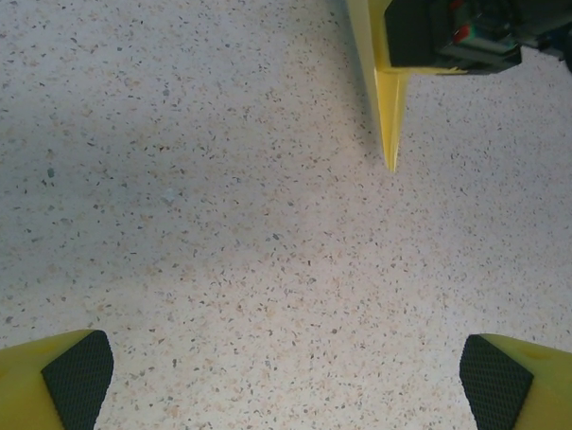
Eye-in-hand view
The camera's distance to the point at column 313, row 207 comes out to 10.4 inches.
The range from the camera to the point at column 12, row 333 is 6.9 inches.
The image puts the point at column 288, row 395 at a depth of 8.8 inches.
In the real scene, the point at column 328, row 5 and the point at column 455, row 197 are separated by 7.9 inches, point to point.
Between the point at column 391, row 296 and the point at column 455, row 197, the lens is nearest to the point at column 391, row 296.
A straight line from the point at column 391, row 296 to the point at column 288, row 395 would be 4.1 inches long.
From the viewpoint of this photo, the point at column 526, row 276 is 13.4 inches away.
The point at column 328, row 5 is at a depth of 12.6 inches.
